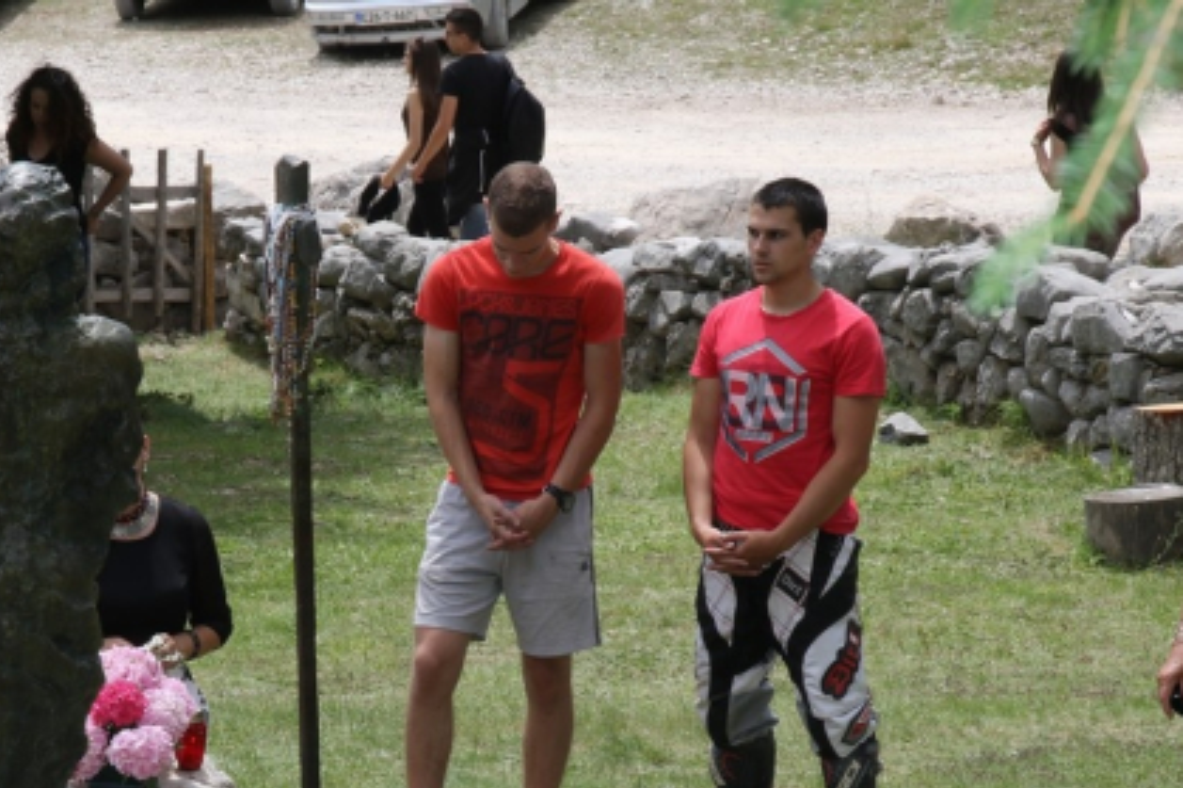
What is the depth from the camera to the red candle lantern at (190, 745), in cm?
1199.2
